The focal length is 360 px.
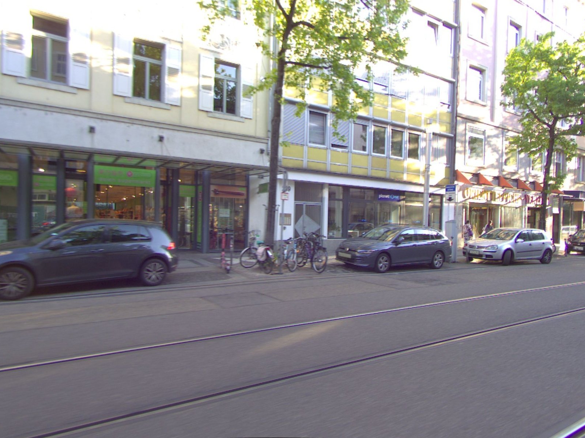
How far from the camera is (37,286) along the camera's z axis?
23.9 feet

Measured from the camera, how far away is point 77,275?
7188 mm

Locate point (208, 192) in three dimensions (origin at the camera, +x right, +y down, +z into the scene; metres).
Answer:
(-3.25, -0.97, 13.79)

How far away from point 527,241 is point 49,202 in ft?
60.3

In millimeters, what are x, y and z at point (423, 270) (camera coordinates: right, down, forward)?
(4101, 1561, 11517)

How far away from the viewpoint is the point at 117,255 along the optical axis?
25.0 feet

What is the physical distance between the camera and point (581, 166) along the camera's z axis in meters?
32.0

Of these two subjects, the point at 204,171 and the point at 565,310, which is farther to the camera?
the point at 204,171

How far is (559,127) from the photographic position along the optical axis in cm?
1921

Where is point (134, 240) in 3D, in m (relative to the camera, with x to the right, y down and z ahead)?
(-3.55, 0.47, 7.91)

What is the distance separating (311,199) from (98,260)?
1143 cm

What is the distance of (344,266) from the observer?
11922 mm

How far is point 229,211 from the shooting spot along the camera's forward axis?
14.8 m

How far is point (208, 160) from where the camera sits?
12079mm

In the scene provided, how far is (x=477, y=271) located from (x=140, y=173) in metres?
11.6

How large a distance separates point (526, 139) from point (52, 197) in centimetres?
2288

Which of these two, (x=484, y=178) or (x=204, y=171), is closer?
(x=204, y=171)

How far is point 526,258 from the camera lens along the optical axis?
16.8 m

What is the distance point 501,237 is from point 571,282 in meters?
6.07

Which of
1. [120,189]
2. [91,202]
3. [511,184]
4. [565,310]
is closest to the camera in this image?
[565,310]

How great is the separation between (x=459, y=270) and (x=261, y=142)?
342 inches

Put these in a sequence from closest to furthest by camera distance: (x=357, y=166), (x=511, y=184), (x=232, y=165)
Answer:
(x=232, y=165), (x=357, y=166), (x=511, y=184)

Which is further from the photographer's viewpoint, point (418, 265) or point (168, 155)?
point (418, 265)
